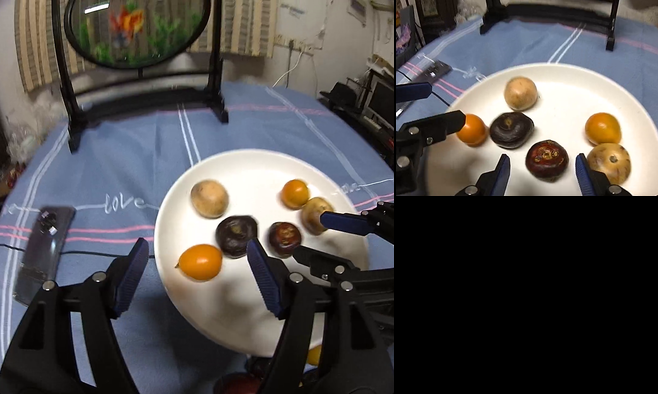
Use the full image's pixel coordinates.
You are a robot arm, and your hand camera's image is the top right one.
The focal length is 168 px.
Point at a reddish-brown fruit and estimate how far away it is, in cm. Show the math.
Location: (547, 160)
Edges: (530, 148), (563, 172)
Size in the image = √((563 - 530)² + (172 - 148)²) = 41 px
Actual size ≈ 4.0 cm
Depth = focal length × actual size / size in the image = 168 × 4.0 / 41 = 16.4 cm
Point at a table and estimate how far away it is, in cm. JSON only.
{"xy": [641, 74], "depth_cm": 26.9}
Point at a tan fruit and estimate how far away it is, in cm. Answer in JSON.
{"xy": [610, 162], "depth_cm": 13.6}
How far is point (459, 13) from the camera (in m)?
1.118
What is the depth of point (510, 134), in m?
0.171
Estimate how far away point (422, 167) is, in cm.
13.9
